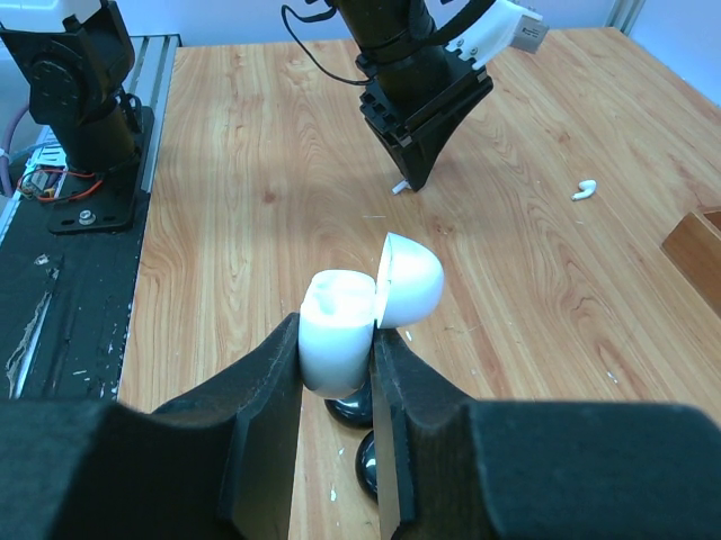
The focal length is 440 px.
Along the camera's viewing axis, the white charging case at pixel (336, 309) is 12.0 centimeters out.
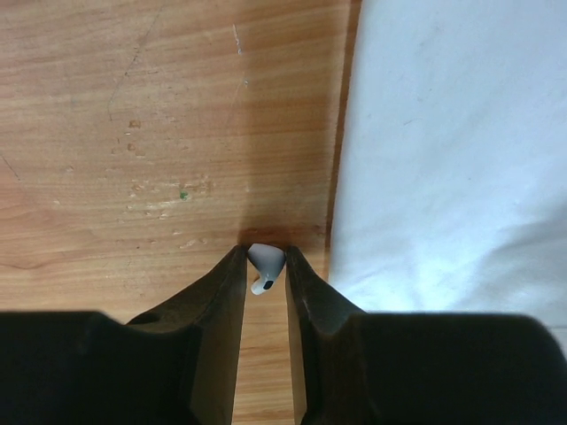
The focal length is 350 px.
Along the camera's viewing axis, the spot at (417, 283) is 14.8 centimeters out.
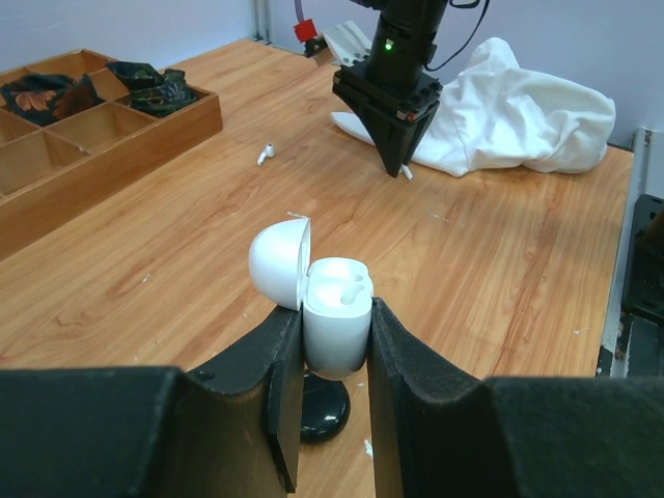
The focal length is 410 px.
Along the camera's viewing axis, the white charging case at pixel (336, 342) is 11.2 centimeters out.
